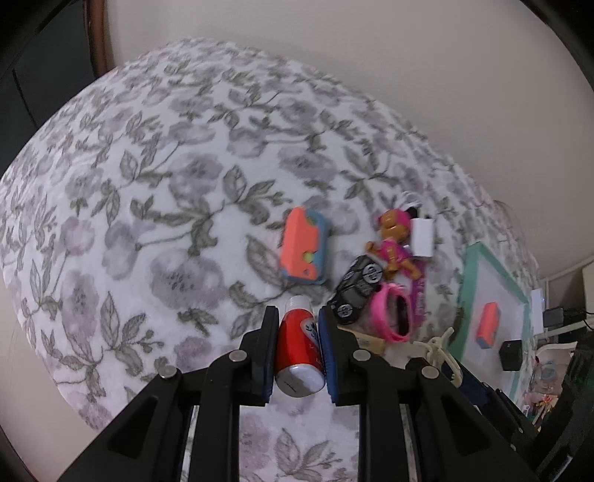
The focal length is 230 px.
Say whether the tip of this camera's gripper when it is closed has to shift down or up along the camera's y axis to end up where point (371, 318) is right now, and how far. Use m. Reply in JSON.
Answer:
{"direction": "down", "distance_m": 0.030}

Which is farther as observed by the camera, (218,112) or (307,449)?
(218,112)

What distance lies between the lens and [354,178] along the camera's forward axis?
0.909 feet

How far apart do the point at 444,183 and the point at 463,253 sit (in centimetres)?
13.5

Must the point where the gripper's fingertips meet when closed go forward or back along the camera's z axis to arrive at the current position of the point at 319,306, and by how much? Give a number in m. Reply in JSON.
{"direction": "forward", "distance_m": 0.083}

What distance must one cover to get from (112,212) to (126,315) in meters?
0.116

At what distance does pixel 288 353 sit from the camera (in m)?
0.090

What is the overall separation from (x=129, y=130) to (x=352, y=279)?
1.184 ft

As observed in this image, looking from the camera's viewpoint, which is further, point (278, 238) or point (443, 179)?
point (443, 179)

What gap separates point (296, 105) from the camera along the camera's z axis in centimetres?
31.1

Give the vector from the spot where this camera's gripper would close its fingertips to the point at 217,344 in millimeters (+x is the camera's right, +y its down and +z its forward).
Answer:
(-68, 43, 49)

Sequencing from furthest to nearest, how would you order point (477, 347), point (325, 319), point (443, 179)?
1. point (443, 179)
2. point (477, 347)
3. point (325, 319)

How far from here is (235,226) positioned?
22.0cm

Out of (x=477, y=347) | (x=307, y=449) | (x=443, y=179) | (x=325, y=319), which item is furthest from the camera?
(x=443, y=179)

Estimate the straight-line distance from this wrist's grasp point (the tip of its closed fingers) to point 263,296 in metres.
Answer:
0.080

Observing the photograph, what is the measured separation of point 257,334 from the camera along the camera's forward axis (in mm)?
97

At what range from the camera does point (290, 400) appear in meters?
0.176

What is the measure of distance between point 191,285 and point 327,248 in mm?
140

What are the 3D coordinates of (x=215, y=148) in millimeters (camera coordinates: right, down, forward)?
(-100, -132, 248)

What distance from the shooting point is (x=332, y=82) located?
37.0cm

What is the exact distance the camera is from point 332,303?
0.205 m

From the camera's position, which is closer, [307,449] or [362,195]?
[307,449]

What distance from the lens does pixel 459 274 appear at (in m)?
0.274

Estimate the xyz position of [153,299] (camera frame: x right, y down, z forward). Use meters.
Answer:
(-0.131, 0.040, 0.177)

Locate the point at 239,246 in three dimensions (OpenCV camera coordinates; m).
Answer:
(-0.055, -0.009, 0.215)

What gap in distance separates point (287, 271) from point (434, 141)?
44.3 centimetres

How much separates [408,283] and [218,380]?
0.789 ft
